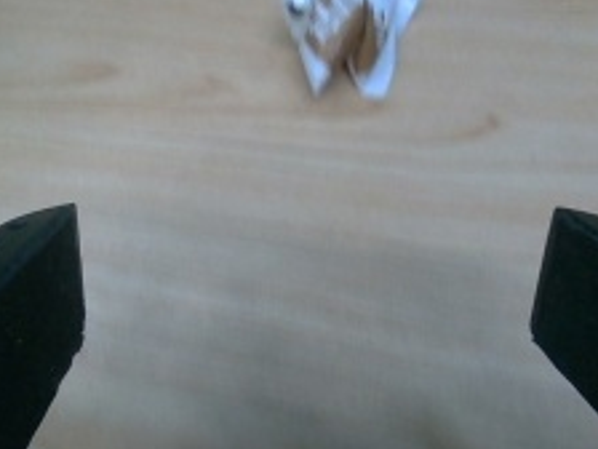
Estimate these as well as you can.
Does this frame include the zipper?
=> no
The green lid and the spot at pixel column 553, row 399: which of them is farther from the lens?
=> no green lid in view
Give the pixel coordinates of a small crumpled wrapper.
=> column 348, row 28
